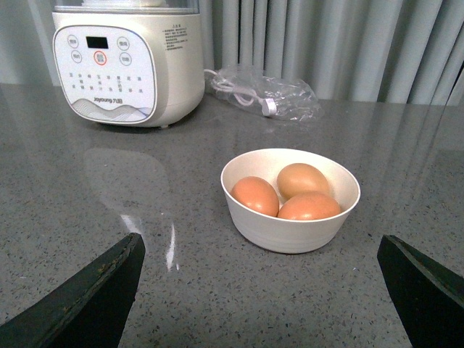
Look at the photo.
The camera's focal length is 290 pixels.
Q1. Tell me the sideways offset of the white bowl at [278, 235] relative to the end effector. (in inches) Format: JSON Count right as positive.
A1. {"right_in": 1.0}

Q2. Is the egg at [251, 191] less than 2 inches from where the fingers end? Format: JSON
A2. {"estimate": false}

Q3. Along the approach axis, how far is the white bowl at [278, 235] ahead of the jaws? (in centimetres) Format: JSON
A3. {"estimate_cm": 9.0}

